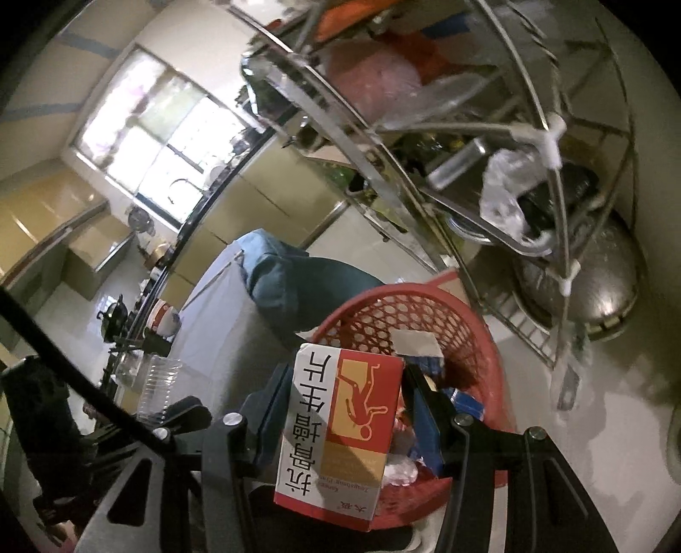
Quick one: the spot at pixel [373, 461] nearer the lens than the spot at pixel [510, 240]? Yes or no?
Yes
Can you estimate how far the spot at pixel [373, 461] is from the spot at pixel [523, 169] (cm)?
42.2
Not the pixel distance, the real one: how far is the spot at pixel [251, 152] from the spot at pixel [320, 380] (cm)?
171.6
camera to the spot at pixel [523, 169] distance pls
[cm]
29.3
I'd like to know how much farther the spot at pixel [251, 152] is than the spot at pixel [368, 435] from where the camera is. [cm]
130.7
what is distance of the spot at pixel [320, 380] to the camera
[cm]
10.5
